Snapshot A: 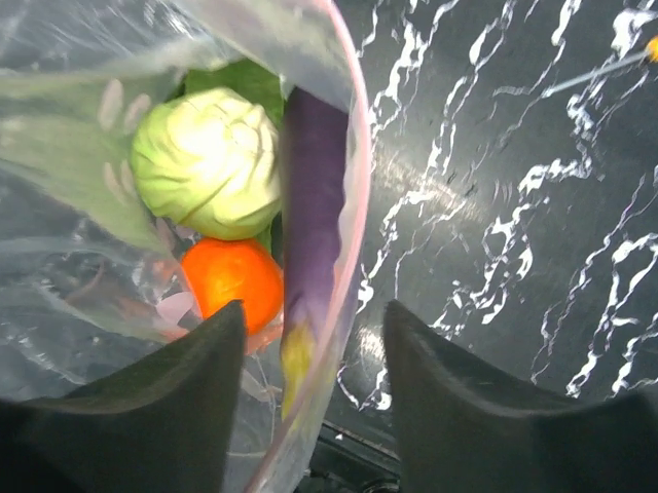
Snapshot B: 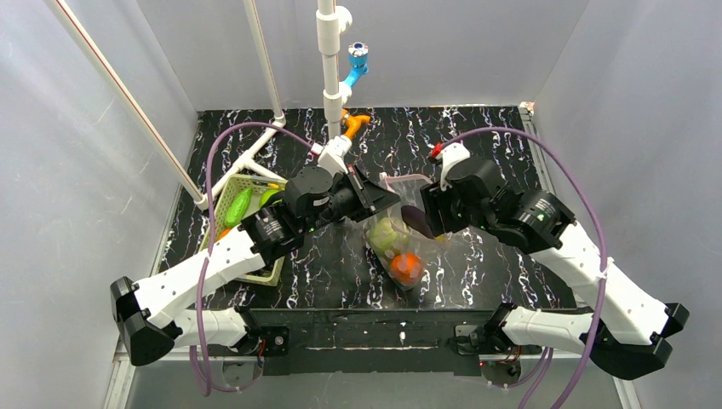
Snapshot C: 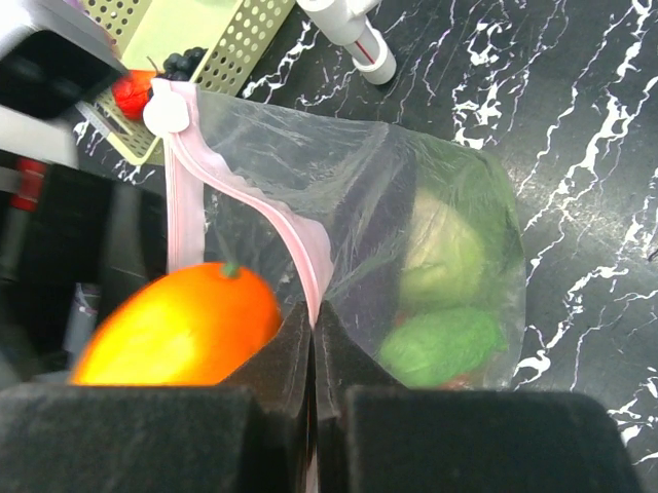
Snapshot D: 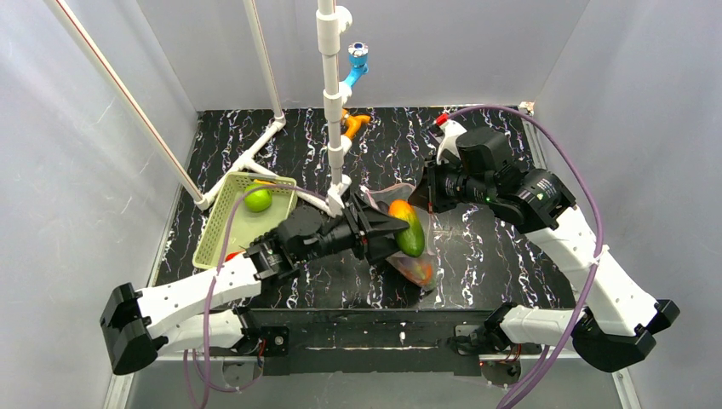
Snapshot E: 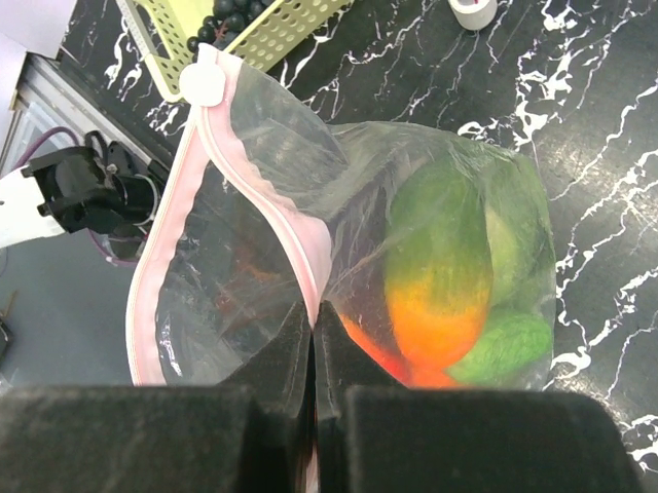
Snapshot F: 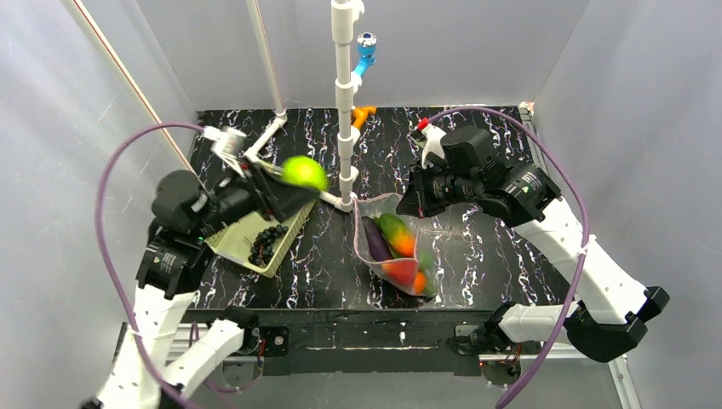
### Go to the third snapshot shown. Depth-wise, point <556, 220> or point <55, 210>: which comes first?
point <55, 210>

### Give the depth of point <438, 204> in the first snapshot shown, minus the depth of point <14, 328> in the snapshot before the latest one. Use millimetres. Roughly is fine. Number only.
-331

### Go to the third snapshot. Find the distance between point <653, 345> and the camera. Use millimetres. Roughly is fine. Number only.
372

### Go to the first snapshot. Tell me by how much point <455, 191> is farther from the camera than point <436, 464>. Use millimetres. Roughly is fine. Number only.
309

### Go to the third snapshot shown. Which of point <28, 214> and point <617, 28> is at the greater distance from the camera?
point <617, 28>

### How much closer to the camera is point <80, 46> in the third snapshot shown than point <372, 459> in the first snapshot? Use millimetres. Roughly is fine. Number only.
256

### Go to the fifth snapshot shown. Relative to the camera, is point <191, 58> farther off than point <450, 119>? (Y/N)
Y

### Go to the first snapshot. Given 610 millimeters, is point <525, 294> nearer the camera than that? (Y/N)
Y

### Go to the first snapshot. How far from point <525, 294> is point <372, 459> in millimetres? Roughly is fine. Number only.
211

